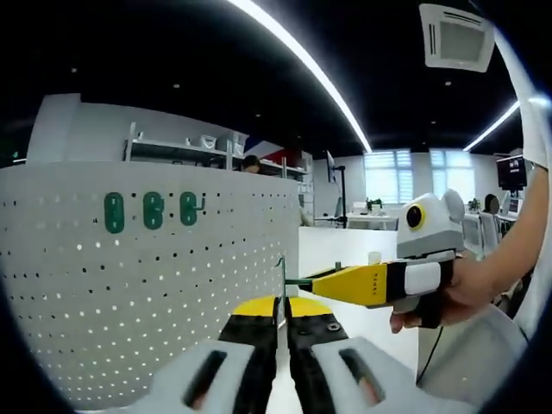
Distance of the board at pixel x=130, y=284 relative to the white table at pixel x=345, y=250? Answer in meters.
approx. 1.122 meters
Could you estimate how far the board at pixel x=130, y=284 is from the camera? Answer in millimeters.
approx. 149 millimeters
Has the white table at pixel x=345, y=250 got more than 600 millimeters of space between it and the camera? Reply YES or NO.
YES
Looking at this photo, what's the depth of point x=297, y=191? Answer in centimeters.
approx. 46.1 centimeters
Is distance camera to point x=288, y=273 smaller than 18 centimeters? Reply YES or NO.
NO
